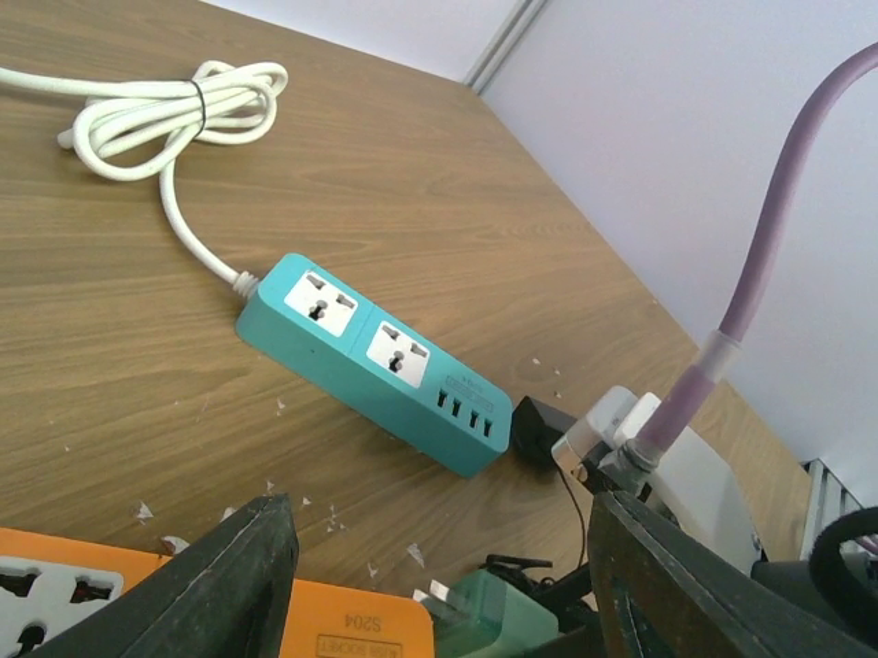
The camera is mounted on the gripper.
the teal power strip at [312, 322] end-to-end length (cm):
15.7
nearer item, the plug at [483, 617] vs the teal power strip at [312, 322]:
plug
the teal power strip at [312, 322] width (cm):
5.6
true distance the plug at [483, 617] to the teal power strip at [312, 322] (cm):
15.5
